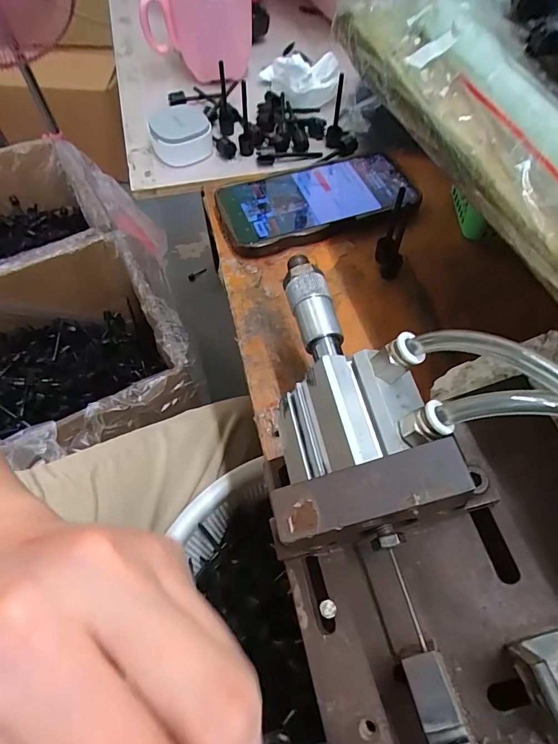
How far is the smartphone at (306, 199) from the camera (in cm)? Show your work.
Edge pixels: (221, 226), (410, 183)
True size across the line of sight ~ 16.5 cm
Apparent size = sqrt((410 - 221)**2 + (226 - 183)**2) = 194 px
Focal length ~ 430 px
Depth = focal length * true size / apparent size = 430 * 16.5 / 194 = 36.6 cm
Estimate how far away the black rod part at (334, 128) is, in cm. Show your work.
Edge pixels: (343, 73), (326, 147)
True size across the line of sight ~ 7.0 cm
Apparent size = sqrt((343 - 326)**2 + (147 - 73)**2) = 76 px
Depth = focal length * true size / apparent size = 430 * 7.0 / 76 = 39.6 cm
